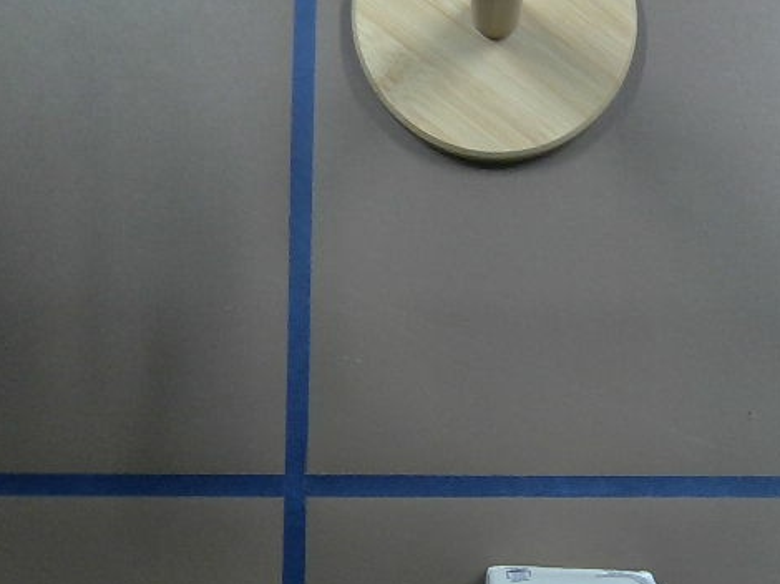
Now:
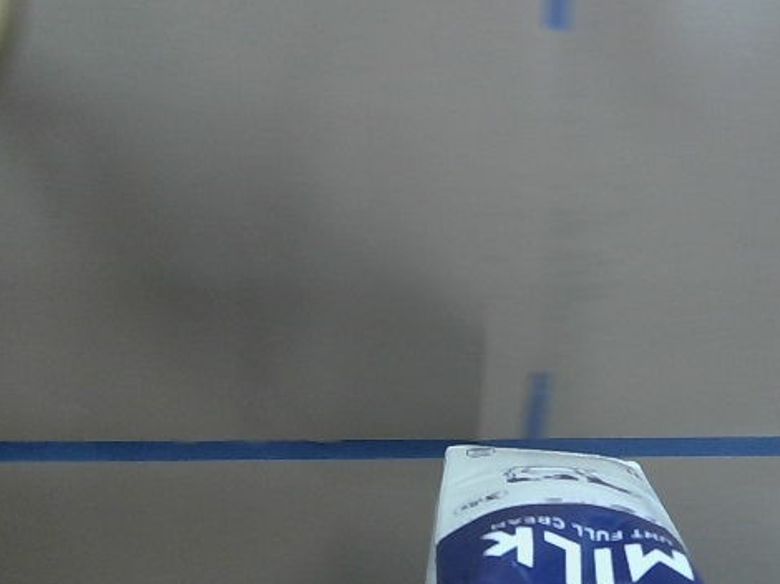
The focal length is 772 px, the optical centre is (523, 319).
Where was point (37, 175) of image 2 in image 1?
[661, 205]
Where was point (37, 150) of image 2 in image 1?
[661, 180]
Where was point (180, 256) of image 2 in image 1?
out of view
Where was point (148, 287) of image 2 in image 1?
[766, 319]
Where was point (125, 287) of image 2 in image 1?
[744, 319]
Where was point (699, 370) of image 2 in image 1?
out of view
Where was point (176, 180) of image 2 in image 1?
out of view
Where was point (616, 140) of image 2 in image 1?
out of view
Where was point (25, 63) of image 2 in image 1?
[651, 94]
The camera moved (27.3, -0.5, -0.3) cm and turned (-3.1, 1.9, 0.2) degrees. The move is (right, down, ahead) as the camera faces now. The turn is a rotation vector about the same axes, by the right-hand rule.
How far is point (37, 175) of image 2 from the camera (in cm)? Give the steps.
In image 1: (661, 205)
Lens distortion: small
Corrected for the turn = (661, 205) rotated by (3.1, -1.9, -0.2) degrees = (635, 162)
Parallax in x = 635 - 37 = 598 px
Pixels from centre = 635 - 523 = 112 px
Depth = (focal length * move right - pixels from centre * move ahead) / parallax = (772 * 27.3 - 112 * (-0.3)) / 598 = (21075.6 - (-33.6)) / 598 = 21109.2 / 598 = 35.3 cm
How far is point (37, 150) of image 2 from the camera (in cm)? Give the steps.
In image 1: (661, 180)
Lens distortion: small
Corrected for the turn = (661, 180) rotated by (3.1, -1.9, -0.2) degrees = (636, 137)
Parallax in x = 636 - 37 = 599 px
Pixels from centre = 636 - 523 = 113 px
Depth = (focal length * move right - pixels from centre * move ahead) / parallax = (772 * 27.3 - 113 * (-0.3)) / 599 = (21075.6 - (-33.9)) / 599 = 21109.5 / 599 = 35.2 cm
